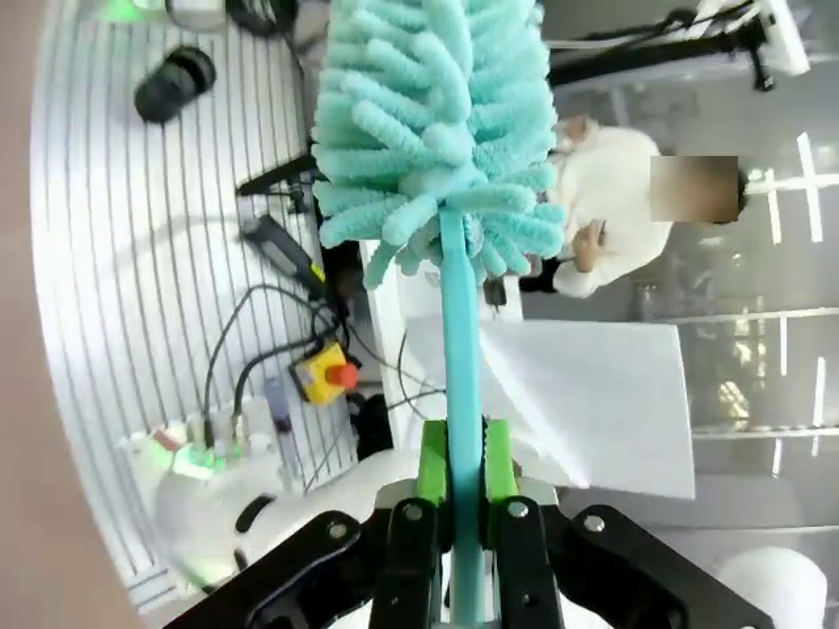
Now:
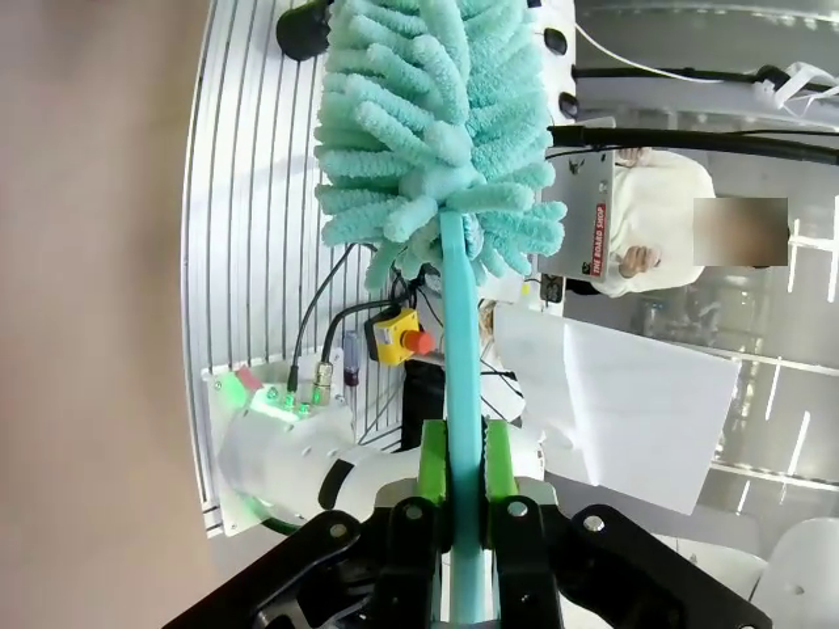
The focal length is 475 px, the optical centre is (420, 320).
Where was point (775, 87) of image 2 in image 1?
[684, 24]
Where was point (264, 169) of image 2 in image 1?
[143, 237]
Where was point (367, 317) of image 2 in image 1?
[290, 360]
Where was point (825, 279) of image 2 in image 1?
[806, 219]
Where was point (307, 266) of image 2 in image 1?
[209, 322]
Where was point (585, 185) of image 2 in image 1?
hidden
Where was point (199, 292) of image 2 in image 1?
[101, 365]
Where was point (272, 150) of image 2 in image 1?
[149, 216]
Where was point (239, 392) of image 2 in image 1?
[161, 456]
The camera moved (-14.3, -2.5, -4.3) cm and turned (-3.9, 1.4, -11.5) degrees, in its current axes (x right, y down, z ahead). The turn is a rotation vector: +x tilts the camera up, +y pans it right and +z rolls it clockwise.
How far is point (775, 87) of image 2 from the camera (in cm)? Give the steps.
In image 1: (684, 24)
Lens distortion: too large to triangulate
Estimated depth: about 82.1 cm
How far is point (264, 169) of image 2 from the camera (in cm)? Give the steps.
In image 1: (143, 237)
Lens distortion: too large to triangulate
Estimated depth: about 57.6 cm
